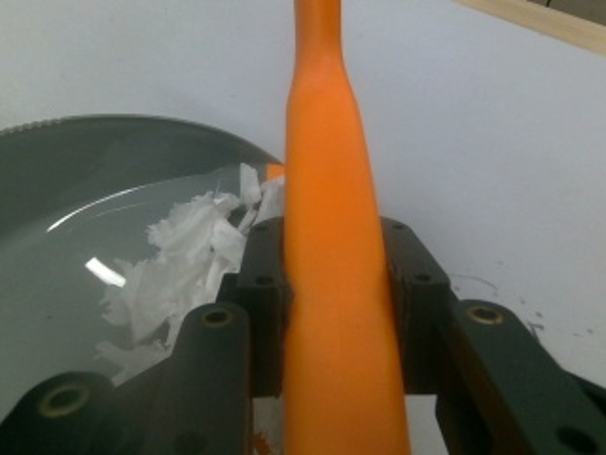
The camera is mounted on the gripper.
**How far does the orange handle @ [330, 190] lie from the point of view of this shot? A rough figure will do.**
11cm

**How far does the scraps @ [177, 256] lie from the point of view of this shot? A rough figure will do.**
16cm

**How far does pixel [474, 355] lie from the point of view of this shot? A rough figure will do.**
6cm

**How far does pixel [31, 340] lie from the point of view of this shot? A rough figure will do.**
14cm

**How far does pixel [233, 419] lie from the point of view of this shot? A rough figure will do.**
5cm

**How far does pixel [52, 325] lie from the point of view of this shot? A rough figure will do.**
15cm

